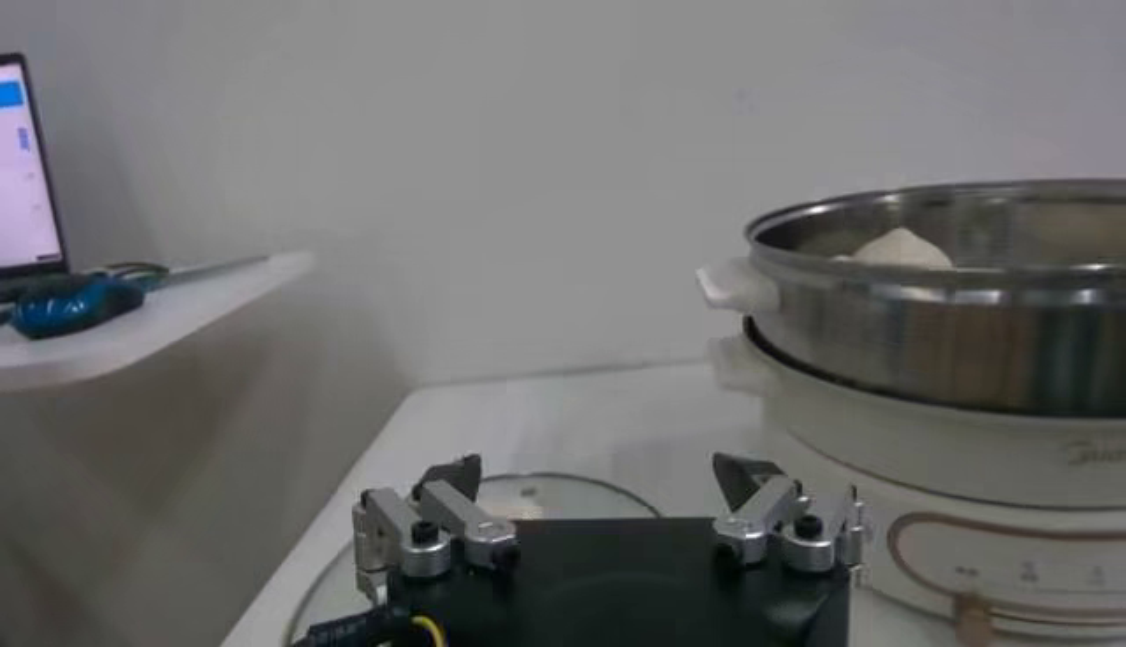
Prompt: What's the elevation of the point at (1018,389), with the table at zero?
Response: Its height is 16.5 centimetres.

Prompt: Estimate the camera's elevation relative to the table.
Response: It's 30.6 centimetres up.

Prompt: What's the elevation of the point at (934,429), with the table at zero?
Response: It's 13.7 centimetres up.

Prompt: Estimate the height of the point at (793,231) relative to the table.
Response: Its height is 20.5 centimetres.

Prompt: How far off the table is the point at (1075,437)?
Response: It's 14.1 centimetres up.

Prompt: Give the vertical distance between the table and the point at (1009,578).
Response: Its height is 5.4 centimetres.

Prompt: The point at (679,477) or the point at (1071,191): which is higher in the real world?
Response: It's the point at (1071,191).

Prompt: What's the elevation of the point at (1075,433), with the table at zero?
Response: Its height is 14.4 centimetres.

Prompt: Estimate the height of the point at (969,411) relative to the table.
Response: It's 15.2 centimetres up.

